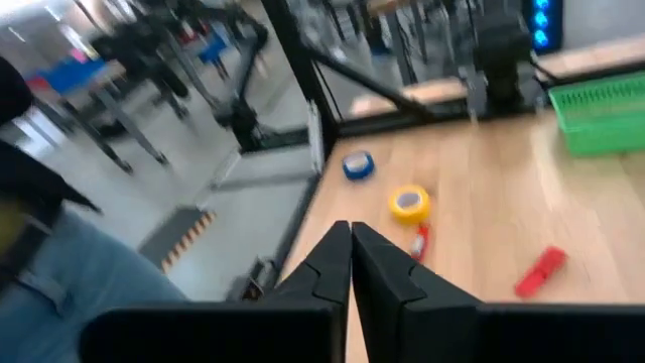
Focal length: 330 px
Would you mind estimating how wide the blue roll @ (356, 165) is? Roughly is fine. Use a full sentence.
Measured across, the blue roll @ (356, 165) comes to 2 inches.
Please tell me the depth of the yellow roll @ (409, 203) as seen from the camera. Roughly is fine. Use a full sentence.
The estimated depth of the yellow roll @ (409, 203) from the camera is 21 inches.
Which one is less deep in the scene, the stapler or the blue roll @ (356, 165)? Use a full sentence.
Of the stapler and the blue roll @ (356, 165), the one in front from the camera's view is the stapler.
